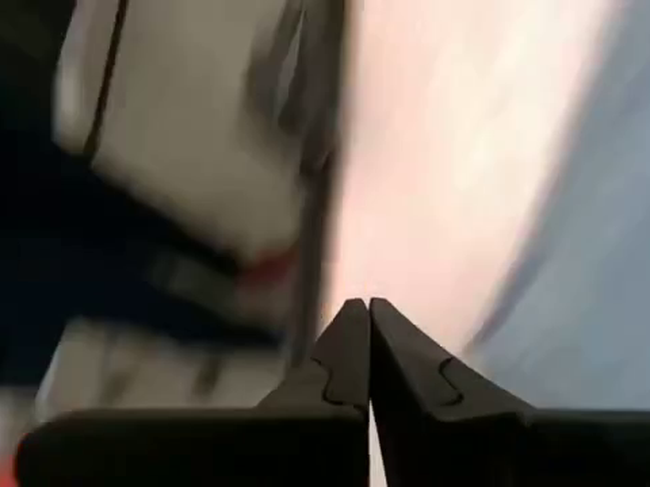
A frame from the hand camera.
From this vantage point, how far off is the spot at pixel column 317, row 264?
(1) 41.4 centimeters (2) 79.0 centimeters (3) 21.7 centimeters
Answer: (3) 21.7 centimeters
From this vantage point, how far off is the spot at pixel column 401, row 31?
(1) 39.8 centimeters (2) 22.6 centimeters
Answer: (2) 22.6 centimeters
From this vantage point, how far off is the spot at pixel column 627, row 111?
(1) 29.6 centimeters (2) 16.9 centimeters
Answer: (2) 16.9 centimeters
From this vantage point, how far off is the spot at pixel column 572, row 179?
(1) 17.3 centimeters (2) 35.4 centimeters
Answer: (1) 17.3 centimeters
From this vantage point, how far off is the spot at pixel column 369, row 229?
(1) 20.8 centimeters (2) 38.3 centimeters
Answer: (1) 20.8 centimeters
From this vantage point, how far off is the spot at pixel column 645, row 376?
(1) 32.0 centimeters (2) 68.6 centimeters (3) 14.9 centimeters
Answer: (3) 14.9 centimeters
